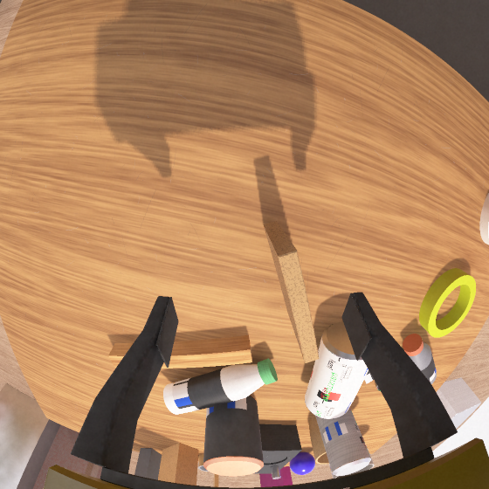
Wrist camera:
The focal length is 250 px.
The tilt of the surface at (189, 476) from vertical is 0 degrees.
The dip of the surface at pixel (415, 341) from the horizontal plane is 90 degrees.
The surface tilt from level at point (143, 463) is 90 degrees.
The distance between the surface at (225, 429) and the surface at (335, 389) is 14.0 centimetres.
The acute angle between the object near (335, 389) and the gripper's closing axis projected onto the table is 88 degrees.
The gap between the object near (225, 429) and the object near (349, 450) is 8.5 centimetres.
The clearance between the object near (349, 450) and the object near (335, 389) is 1.0 centimetres.
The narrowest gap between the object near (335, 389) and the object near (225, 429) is 6.7 centimetres.
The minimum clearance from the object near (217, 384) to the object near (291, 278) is 5.9 centimetres.
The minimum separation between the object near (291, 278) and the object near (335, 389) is 3.3 centimetres.
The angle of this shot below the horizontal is 70 degrees.
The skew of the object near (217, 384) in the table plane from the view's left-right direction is 26 degrees.
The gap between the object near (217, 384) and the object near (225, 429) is 1.0 centimetres.
